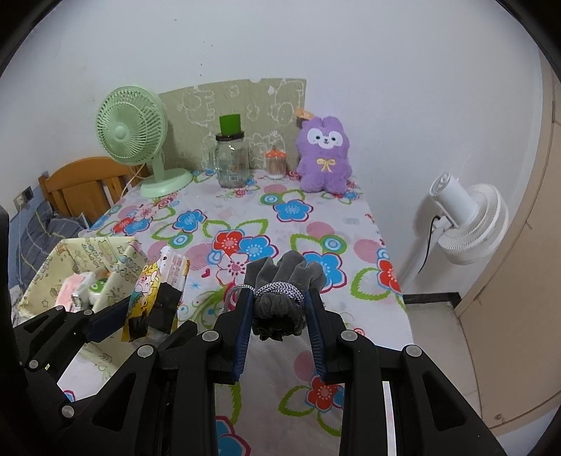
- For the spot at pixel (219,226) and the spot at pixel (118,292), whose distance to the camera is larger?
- The spot at pixel (219,226)
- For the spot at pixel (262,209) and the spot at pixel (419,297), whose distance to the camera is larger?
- The spot at pixel (419,297)
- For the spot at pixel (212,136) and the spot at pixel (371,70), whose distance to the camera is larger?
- The spot at pixel (212,136)
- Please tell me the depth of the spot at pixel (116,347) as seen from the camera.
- 15.9 centimeters
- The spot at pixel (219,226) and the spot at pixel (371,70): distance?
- 57.9 centimeters
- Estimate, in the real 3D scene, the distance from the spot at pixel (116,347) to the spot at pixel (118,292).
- 6.1 centimeters
